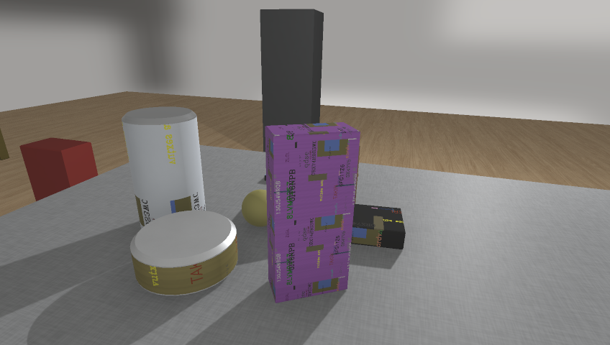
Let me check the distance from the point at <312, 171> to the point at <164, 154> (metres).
0.153
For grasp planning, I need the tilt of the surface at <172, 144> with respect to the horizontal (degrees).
90
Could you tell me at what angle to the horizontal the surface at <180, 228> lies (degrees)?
0
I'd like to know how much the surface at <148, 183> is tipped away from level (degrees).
90
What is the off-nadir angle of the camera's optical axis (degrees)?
69
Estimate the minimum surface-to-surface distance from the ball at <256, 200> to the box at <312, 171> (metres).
0.074
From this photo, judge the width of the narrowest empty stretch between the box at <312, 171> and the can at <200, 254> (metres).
0.032
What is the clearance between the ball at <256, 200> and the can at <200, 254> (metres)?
0.030
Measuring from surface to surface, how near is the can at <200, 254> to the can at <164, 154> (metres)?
0.005
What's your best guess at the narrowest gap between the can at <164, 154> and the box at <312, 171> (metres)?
0.109
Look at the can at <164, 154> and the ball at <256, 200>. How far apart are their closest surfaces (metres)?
0.040
